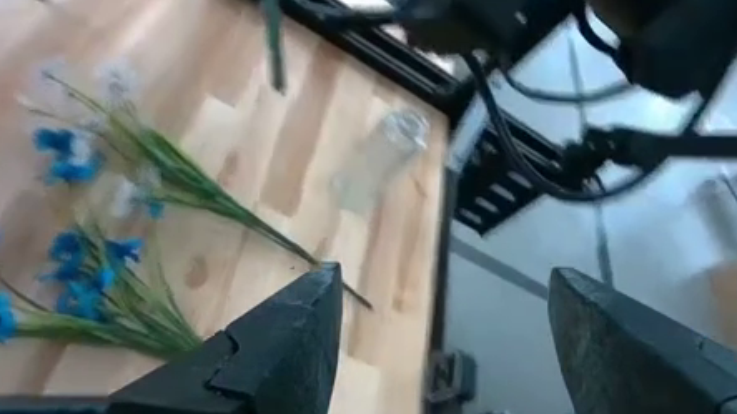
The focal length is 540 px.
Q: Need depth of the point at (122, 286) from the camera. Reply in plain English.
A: About 17.2 inches.
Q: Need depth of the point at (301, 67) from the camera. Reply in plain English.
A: About 27.5 inches.
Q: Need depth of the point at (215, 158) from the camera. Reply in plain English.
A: About 22.0 inches.
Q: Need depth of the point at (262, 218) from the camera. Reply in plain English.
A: About 21.7 inches.
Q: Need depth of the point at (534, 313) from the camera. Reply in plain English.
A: About 78.8 inches.
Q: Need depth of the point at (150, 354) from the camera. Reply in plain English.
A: About 17.1 inches.
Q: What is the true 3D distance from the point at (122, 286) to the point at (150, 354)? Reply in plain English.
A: 2.3 inches or so.
